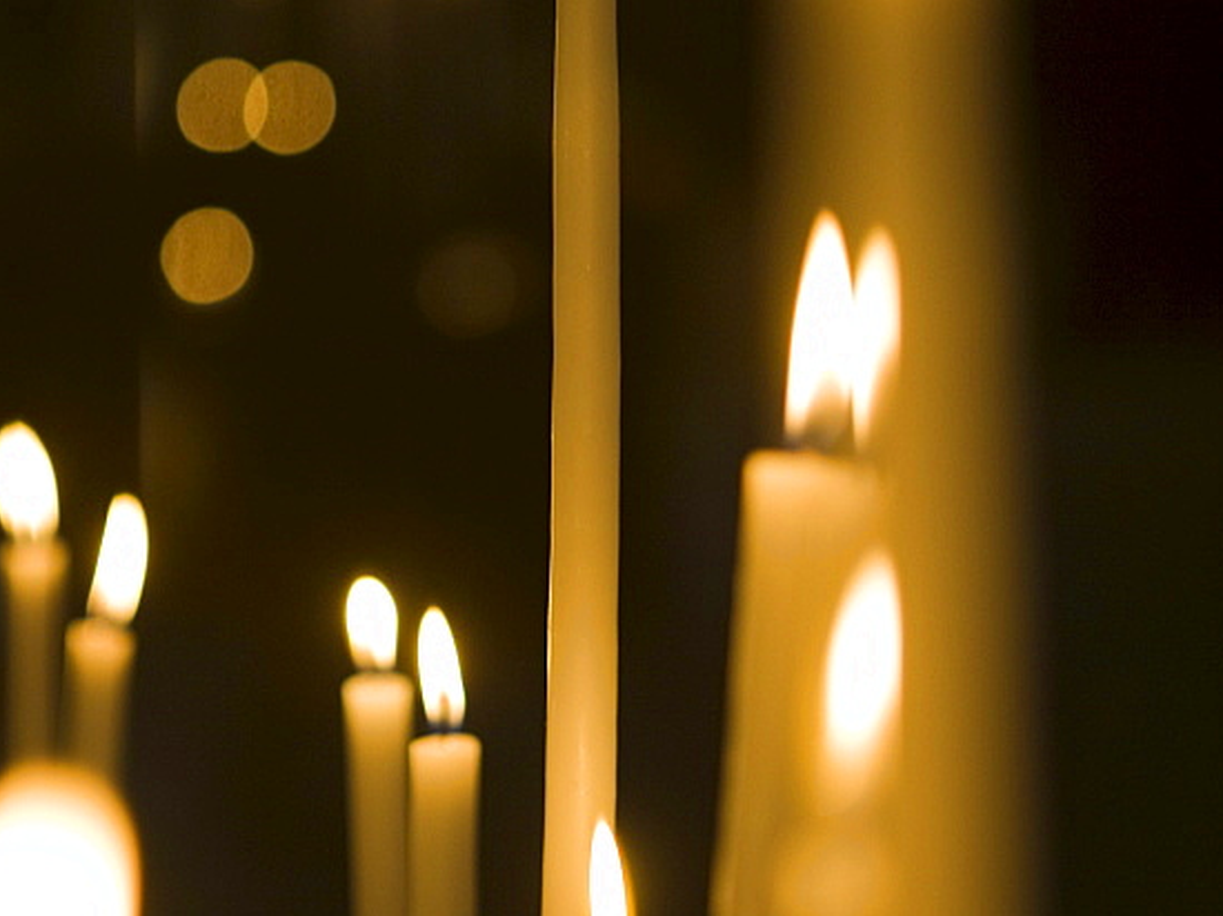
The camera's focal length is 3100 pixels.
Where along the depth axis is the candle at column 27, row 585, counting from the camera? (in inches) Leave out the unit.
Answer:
16.6
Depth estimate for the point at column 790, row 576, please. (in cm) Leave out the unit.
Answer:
30.4
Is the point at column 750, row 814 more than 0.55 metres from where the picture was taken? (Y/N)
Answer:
N
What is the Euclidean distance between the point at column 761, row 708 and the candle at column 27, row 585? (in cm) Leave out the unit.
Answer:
14.4
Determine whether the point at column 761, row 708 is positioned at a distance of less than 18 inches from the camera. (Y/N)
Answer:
Y
